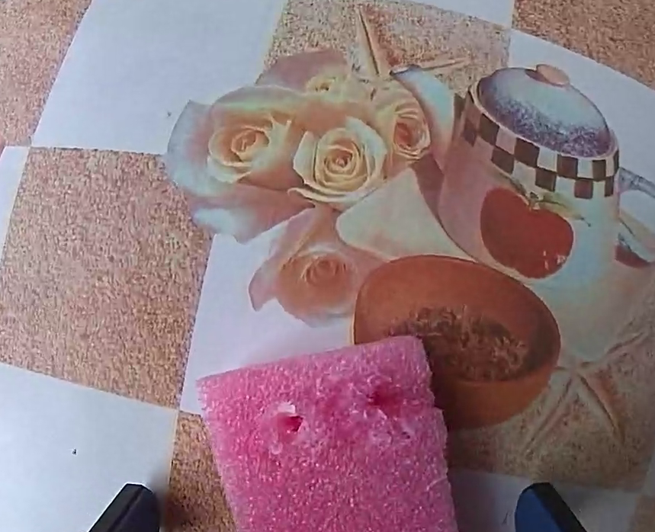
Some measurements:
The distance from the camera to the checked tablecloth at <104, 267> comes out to 11.2 centimeters.
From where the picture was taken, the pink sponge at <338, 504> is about 8.3 centimeters away.
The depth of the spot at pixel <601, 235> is 11.2 centimeters.
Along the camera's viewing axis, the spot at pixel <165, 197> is 11.4 centimeters out.
